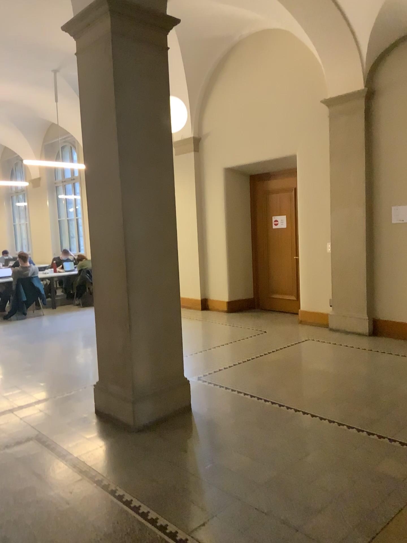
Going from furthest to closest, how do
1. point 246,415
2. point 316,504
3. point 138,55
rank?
point 246,415 → point 138,55 → point 316,504

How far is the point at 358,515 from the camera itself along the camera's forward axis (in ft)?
8.02

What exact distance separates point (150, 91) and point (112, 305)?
174 cm

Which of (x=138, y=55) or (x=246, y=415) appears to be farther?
(x=246, y=415)

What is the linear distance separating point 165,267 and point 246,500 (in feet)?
6.03

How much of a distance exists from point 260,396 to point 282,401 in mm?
221

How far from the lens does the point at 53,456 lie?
3.30m

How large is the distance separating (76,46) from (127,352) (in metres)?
2.54

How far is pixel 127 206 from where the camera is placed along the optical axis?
355 cm

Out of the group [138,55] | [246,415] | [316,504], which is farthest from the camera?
[246,415]

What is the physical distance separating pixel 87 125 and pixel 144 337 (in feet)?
5.86

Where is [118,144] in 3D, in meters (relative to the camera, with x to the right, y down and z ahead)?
(-0.64, -0.92, 3.44)

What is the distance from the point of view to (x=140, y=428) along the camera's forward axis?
11.8 ft

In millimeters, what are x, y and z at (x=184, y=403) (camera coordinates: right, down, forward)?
(-157, 1186, 3916)

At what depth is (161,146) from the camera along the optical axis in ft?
12.0

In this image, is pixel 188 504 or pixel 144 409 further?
pixel 144 409

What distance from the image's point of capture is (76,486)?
2.88m

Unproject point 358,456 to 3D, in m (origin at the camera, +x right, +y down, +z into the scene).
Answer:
(1.05, 1.28, 3.06)

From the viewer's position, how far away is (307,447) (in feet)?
10.5

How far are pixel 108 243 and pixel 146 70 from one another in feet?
4.61

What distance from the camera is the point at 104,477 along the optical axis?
2957 millimetres

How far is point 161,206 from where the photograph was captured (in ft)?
12.1
